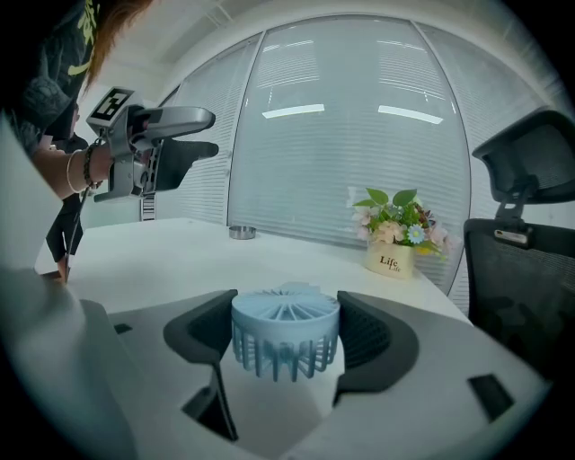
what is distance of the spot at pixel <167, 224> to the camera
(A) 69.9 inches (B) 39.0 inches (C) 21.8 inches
C
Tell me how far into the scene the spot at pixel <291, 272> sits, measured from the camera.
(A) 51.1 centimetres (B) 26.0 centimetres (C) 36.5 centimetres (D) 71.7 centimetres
B
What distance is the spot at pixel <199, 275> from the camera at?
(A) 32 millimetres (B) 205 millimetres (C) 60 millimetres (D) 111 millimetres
B
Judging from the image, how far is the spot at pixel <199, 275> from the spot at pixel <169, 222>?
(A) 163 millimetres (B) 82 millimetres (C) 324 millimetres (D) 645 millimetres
D
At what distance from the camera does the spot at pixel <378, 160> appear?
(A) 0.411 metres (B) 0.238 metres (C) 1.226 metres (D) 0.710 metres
A
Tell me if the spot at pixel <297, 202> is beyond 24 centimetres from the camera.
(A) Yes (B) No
A
